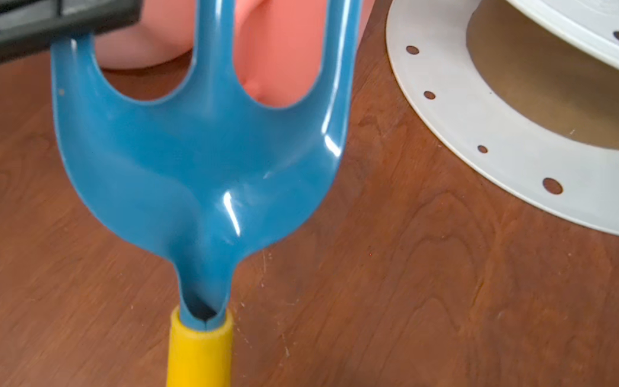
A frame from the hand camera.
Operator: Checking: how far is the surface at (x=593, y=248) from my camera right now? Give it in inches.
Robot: approx. 11.7 in
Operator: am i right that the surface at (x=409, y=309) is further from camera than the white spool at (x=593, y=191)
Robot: no
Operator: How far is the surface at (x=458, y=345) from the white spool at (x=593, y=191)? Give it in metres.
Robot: approx. 0.148 m
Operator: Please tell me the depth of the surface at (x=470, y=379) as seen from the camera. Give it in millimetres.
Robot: approx. 240 mm
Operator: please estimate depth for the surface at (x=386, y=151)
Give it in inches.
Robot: approx. 12.1 in
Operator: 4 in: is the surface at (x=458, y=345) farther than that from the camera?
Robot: yes
